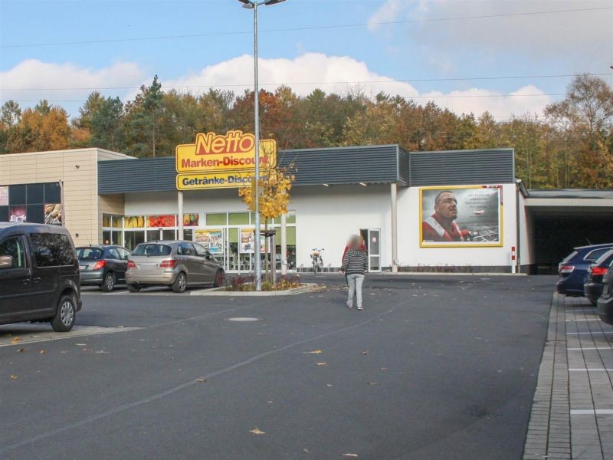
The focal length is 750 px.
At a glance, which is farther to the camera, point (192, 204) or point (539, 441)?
point (192, 204)

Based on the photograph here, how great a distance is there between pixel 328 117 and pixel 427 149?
12255mm

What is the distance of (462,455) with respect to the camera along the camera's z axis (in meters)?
5.88

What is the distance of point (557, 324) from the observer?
49.5ft

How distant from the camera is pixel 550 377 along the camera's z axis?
363 inches

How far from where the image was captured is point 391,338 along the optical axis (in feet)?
42.0

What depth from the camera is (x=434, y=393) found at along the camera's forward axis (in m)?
8.17

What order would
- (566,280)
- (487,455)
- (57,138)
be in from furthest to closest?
1. (57,138)
2. (566,280)
3. (487,455)

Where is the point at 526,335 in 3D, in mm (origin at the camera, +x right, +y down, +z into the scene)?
(3935, 1888, 13438)

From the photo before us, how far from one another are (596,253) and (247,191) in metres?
12.5

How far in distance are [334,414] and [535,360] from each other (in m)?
4.57

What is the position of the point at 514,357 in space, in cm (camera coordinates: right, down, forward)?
(301, 185, 1084)

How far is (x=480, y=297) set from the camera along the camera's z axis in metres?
22.0

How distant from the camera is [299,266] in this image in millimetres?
40750

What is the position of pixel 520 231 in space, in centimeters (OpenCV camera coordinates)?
(1115, 10, 3903)

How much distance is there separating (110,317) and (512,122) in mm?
58985

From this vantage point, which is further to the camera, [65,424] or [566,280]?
[566,280]

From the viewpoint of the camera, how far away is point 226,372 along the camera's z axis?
9.48 m

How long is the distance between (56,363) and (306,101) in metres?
63.3

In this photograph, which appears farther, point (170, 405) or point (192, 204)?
point (192, 204)

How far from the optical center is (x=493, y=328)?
563 inches

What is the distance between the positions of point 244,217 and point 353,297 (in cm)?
2311

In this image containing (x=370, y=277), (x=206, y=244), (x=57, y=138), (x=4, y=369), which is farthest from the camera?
(x=57, y=138)
